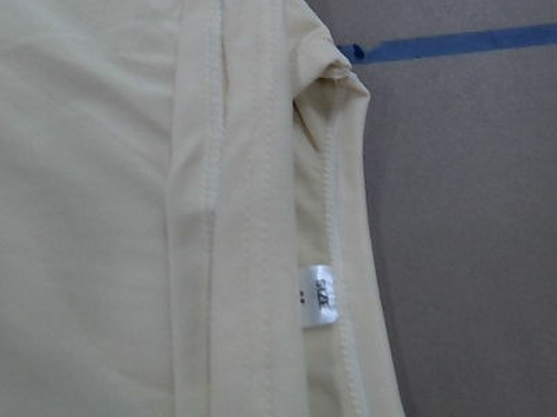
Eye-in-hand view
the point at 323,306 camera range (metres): 0.218
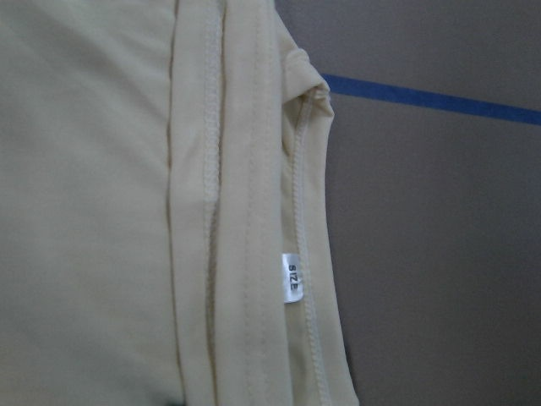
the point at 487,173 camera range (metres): 0.230
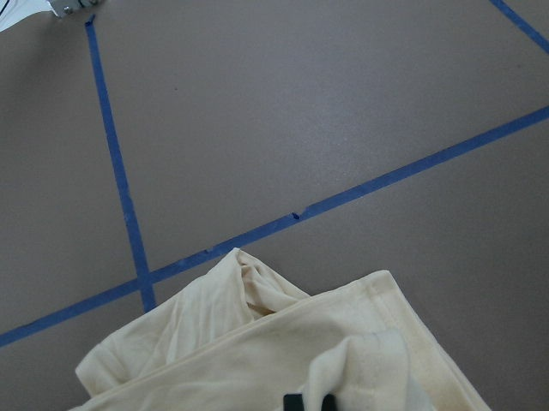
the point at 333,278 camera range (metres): 0.285
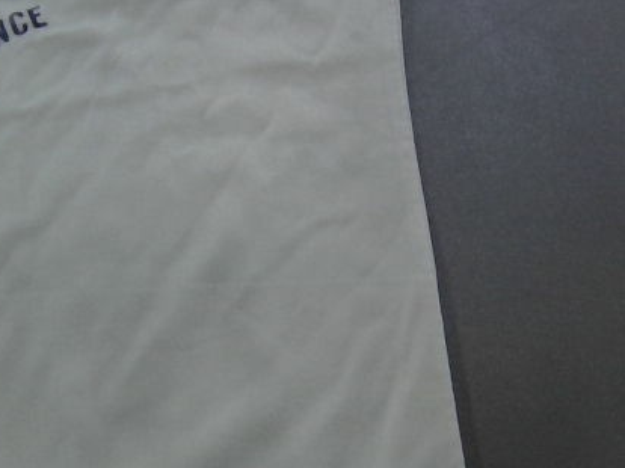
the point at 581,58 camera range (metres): 0.238
